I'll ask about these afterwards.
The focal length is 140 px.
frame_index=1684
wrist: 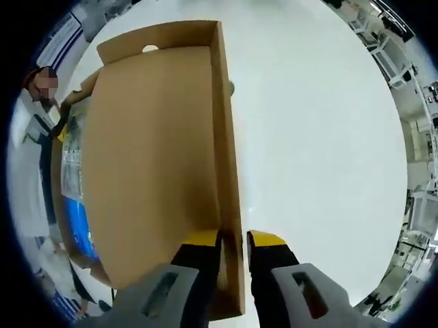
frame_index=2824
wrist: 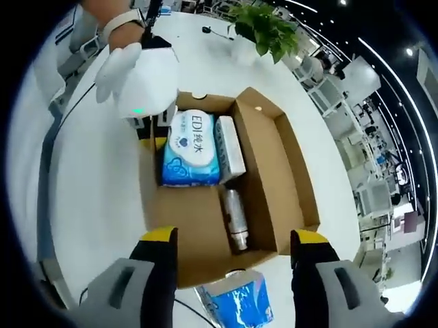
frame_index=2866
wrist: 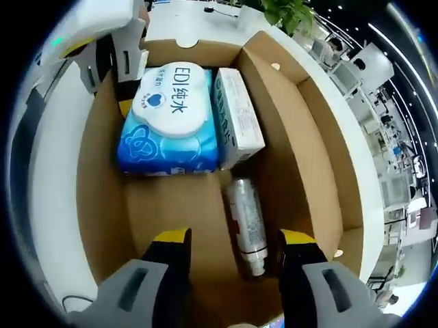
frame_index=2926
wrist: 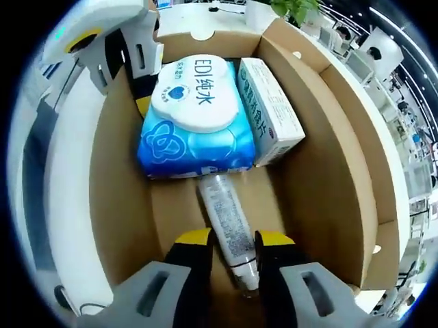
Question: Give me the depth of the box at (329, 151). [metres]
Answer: 0.088 metres

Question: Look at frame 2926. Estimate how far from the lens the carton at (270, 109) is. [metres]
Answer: 0.109 metres

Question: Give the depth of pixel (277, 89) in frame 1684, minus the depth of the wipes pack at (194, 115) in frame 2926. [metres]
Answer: 0.092 metres

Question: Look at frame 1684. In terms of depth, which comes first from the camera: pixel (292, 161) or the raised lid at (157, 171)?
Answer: The raised lid at (157, 171)

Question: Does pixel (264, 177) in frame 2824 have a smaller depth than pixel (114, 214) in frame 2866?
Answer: No

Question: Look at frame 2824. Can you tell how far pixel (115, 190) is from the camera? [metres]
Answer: 0.193 metres

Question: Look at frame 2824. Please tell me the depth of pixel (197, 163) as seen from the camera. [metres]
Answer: 0.215 metres

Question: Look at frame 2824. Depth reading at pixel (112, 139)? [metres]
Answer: 0.217 metres

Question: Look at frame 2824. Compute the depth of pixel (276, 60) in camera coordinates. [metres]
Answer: 0.484 metres

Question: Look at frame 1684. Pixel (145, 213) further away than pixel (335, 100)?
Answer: No

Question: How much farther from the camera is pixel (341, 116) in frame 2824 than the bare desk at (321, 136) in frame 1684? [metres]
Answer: 1.894 metres

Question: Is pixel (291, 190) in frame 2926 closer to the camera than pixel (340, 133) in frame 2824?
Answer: Yes

